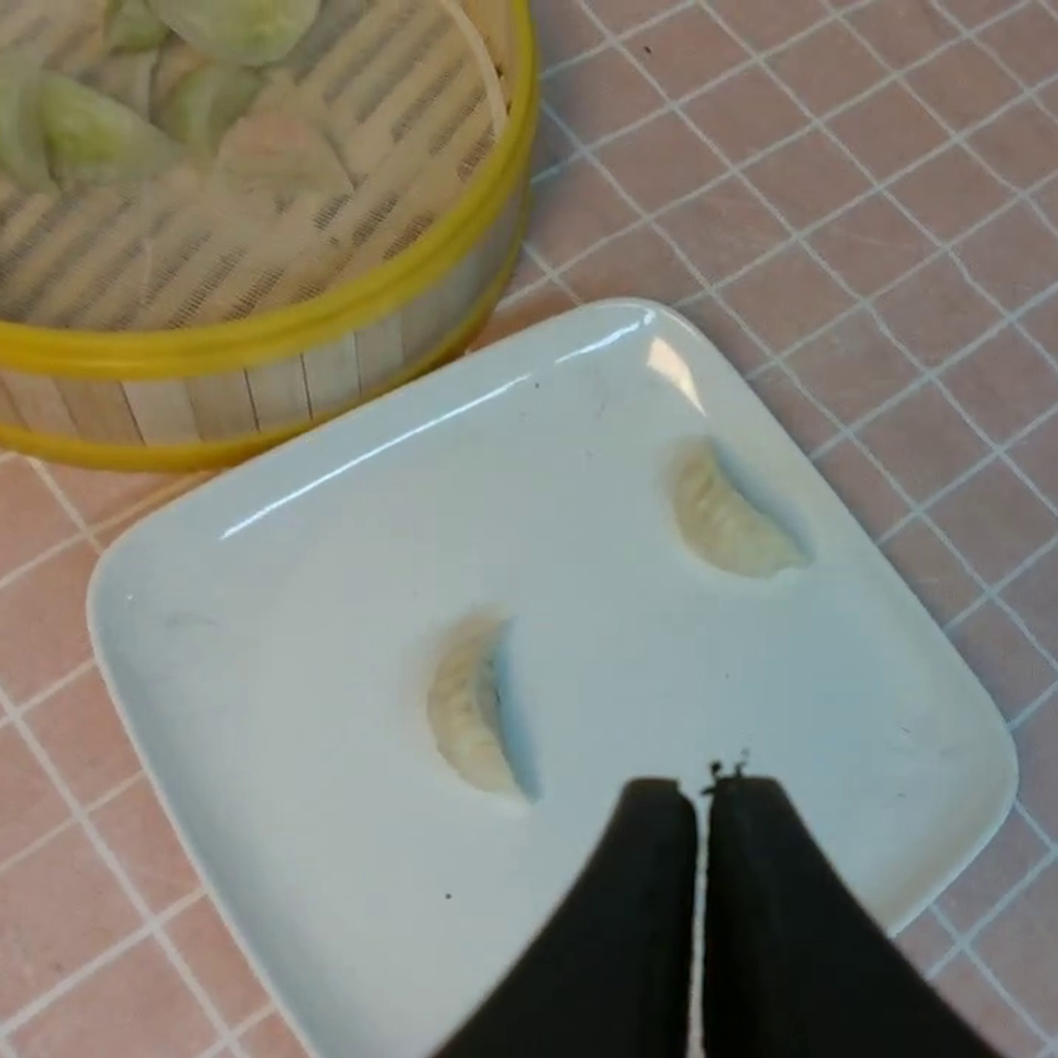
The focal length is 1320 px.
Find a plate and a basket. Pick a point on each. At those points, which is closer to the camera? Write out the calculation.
Plate: pixel (466, 501), depth ≈ 45.8 cm
Basket: pixel (125, 394), depth ≈ 40.5 cm
Comparison: 40.5 < 45.8
Answer: basket
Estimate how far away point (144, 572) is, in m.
0.411
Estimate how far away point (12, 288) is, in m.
0.436
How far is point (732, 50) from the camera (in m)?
0.580
